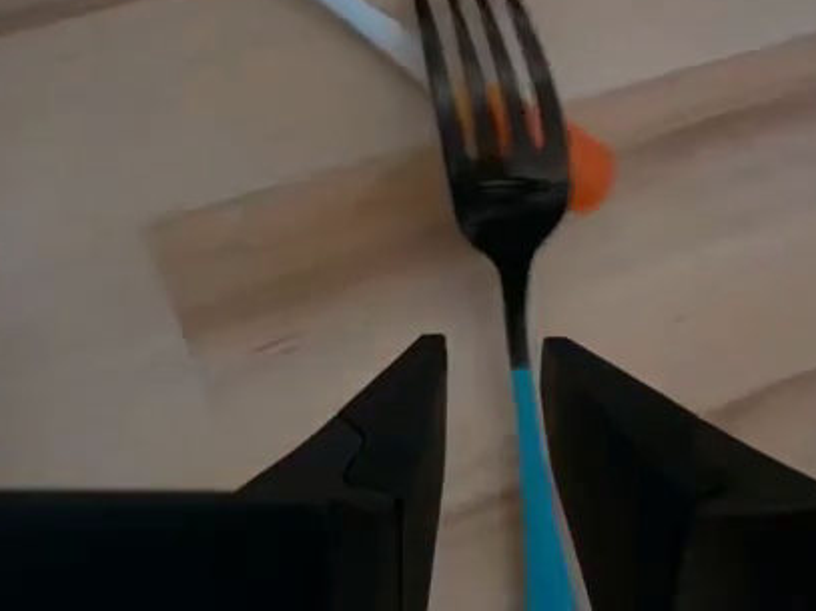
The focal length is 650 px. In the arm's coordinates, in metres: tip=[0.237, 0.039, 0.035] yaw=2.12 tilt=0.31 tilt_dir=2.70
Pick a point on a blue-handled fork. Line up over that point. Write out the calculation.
Blue-handled fork: pixel (514, 271)
Where the gripper would land: (433, 300)
Error right in the picture: about 0.017 m
Error up in the picture: about 0.008 m
Picture right, in the arm's axes = (cos(yaw), sin(yaw)) = (cos(2.12), sin(2.12)) = (-0.522, 0.853)
Picture up, in the arm's axes = (-sin(yaw), cos(yaw)) = (-0.853, -0.522)
Move = error right * picture right + error up * picture up = 0.017 * (-0.522, 0.853) + 0.008 * (-0.853, -0.522) = (-0.016, 0.010) m
New position = tip + move = (0.237, 0.039) + (-0.016, 0.010) = (0.221, 0.049) m
Distance to move = sqrt((-0.016)^2 + 0.010^2) = 0.019 m
Lined up before moving (within 0.02 m)? 0.019 < 0.02, so yes
